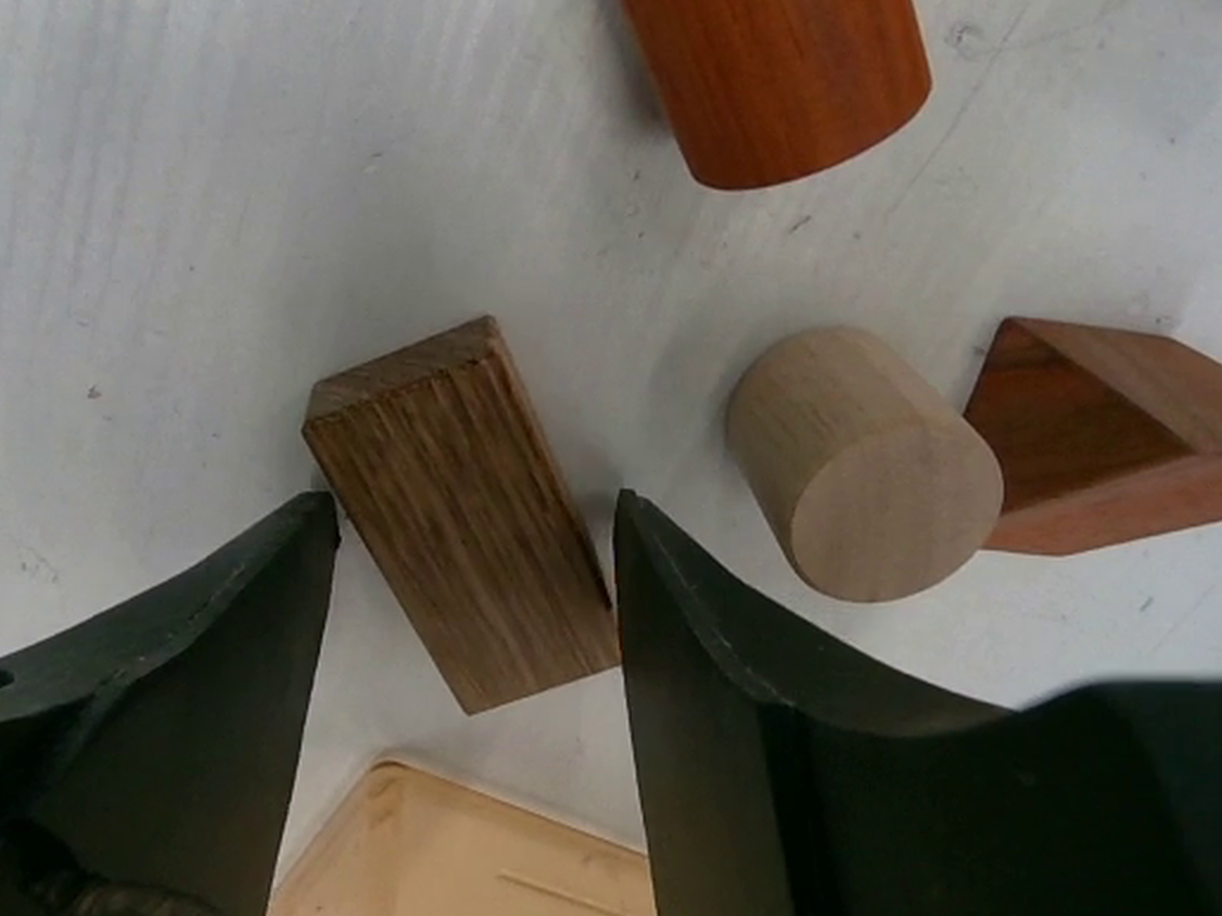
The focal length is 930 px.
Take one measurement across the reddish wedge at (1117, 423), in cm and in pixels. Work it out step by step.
True size ≈ 3.3 cm
Edges: (1117, 331), (1117, 544)
Size in pixels = 544 - 331 = 213 px
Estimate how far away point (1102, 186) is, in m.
0.13
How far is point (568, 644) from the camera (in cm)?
14.7
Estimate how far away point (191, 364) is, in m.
0.14
